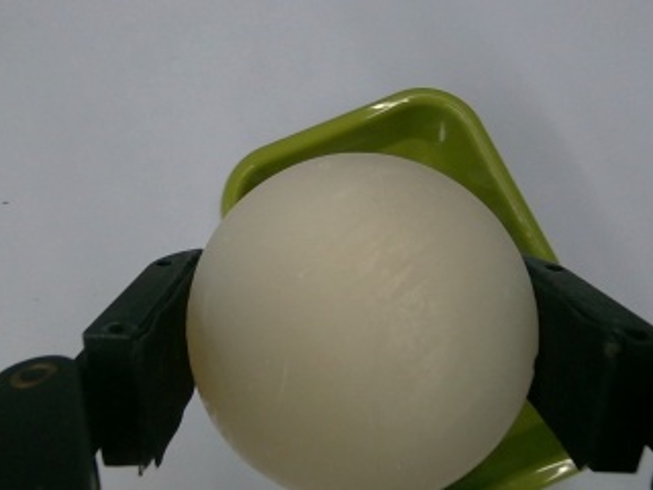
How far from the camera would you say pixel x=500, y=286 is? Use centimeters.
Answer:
~7.5 centimeters
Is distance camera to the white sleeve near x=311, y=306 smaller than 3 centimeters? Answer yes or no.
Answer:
This photo doesn't show any white sleeve.
